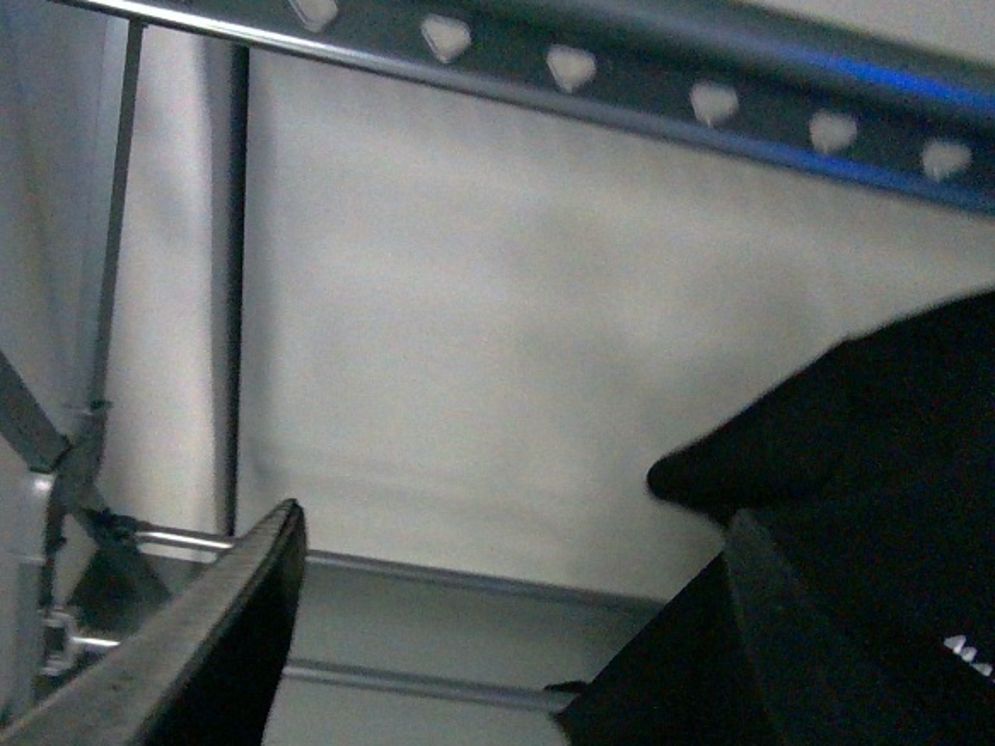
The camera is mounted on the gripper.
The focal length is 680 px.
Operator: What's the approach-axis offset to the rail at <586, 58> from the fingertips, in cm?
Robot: ~24.6 cm
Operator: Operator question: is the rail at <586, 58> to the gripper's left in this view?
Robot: no
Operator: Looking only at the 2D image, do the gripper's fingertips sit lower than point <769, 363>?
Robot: yes
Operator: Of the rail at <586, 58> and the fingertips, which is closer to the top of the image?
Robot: the rail at <586, 58>
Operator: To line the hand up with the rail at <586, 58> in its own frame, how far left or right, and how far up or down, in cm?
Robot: 4.9 cm to the right and 4.9 cm up
